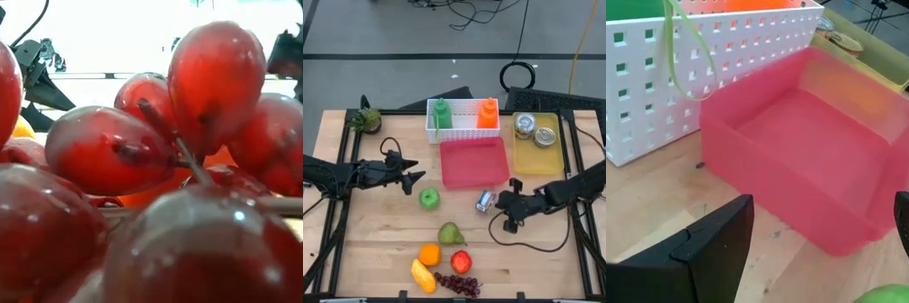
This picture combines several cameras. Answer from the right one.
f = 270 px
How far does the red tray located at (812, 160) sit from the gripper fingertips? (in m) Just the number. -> 0.214
